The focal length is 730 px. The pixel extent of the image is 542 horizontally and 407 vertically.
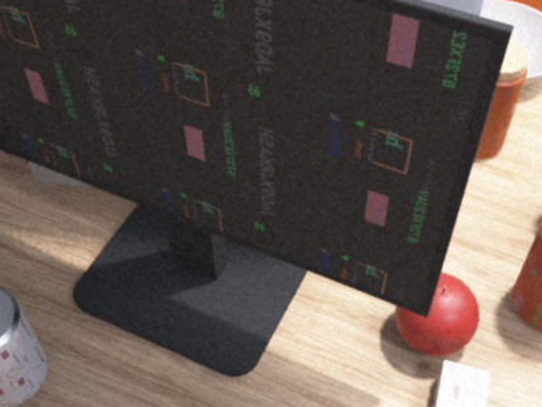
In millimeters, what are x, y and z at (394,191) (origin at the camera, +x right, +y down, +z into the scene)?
(93, -9, 550)

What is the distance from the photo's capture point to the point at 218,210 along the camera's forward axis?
26.78 inches

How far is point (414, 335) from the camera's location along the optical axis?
0.714 m

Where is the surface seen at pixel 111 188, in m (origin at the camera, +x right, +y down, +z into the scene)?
(-0.160, -0.015, 0.741)

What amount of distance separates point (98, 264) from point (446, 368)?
0.388m

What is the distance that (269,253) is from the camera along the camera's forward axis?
2.281 ft

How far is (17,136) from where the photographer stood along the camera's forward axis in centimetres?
75.0

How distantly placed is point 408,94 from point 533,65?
0.626 m

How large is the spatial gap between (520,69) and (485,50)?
1.386ft

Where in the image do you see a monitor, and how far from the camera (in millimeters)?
(202, 105), 580 millimeters

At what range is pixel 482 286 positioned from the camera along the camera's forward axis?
0.805 metres

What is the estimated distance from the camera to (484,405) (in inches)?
26.80

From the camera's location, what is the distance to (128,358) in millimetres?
757

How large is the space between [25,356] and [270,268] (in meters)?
0.267

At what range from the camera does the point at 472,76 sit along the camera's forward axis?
442 millimetres
